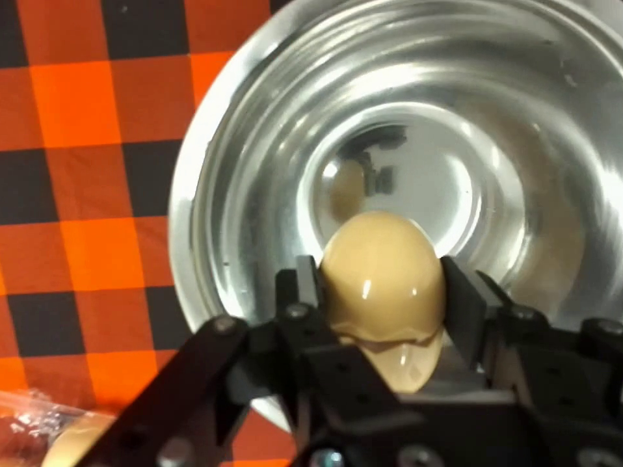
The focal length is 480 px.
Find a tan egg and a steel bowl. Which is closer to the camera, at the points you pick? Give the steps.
Tan egg: at (382, 274), depth ≈ 15.1 cm
Steel bowl: at (489, 116), depth ≈ 21.9 cm
Compare the depths: 15.1 < 21.9
Closer: tan egg
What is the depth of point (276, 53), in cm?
18.1
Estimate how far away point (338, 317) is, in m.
0.15
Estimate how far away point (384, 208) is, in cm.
24.3
